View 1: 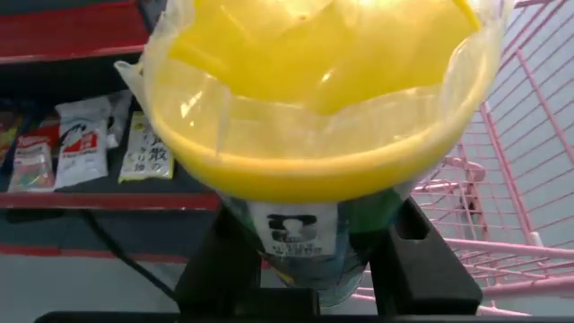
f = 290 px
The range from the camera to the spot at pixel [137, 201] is 65.5 cm.
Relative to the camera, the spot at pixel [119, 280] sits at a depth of 104.3 cm.
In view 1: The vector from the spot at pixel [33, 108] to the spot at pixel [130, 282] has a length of 63.1 cm.
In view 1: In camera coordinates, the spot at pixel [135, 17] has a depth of 25.1 cm.
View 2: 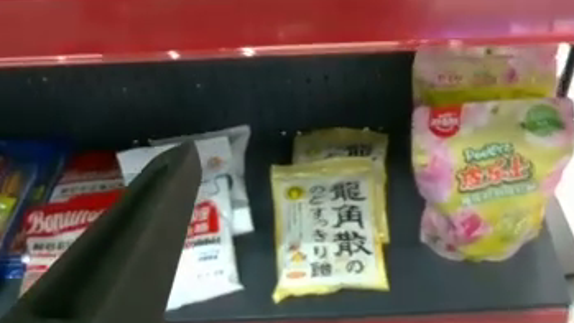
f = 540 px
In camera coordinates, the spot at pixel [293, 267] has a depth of 62.9 cm.
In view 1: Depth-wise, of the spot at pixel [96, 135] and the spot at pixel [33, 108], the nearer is the spot at pixel [96, 135].
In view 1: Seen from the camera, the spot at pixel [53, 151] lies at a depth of 72.4 cm.
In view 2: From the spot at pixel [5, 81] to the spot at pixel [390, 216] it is 53.1 cm.
